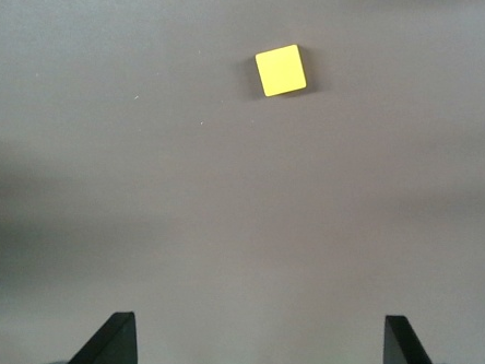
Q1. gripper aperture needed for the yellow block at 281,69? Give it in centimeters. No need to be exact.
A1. The span of the yellow block at 281,69 from edge to edge is 5cm.

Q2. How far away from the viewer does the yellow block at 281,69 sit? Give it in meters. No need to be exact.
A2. From the viewpoint of this photo, the yellow block at 281,69 is 0.49m away.

